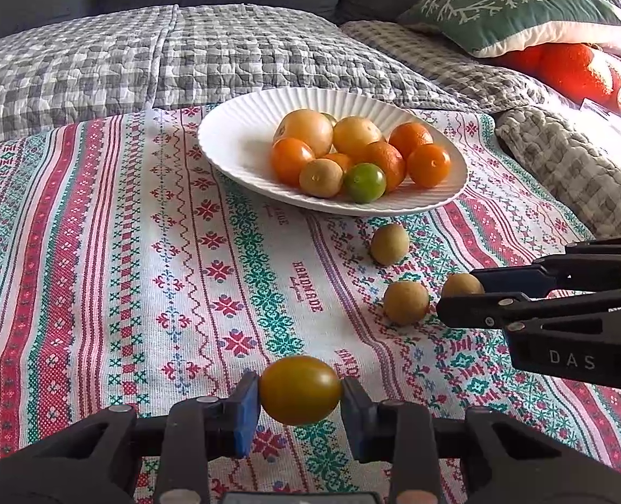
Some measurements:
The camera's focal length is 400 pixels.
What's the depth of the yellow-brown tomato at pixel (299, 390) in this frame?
13.6 centimeters
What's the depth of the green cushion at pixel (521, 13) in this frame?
48.5 centimeters
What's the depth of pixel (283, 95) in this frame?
36.7 centimeters
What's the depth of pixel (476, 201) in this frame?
32.1 centimeters
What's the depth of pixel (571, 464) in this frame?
5.8 centimeters
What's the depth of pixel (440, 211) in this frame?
30.2 centimeters
